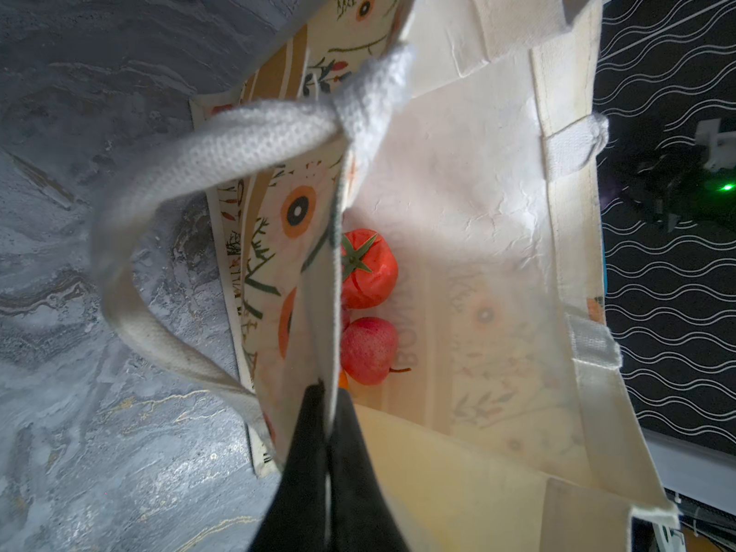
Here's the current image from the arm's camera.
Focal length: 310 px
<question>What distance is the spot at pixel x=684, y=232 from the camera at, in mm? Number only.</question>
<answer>605</answer>
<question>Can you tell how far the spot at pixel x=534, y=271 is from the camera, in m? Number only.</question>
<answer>0.273</answer>
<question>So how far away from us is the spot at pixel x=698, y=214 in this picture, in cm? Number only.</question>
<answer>53.2</answer>
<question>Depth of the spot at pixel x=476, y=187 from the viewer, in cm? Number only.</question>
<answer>26.9</answer>
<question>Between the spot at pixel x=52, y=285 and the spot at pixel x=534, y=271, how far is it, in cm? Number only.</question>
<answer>38.7</answer>
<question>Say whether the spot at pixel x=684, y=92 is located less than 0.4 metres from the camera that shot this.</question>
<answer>No.</answer>
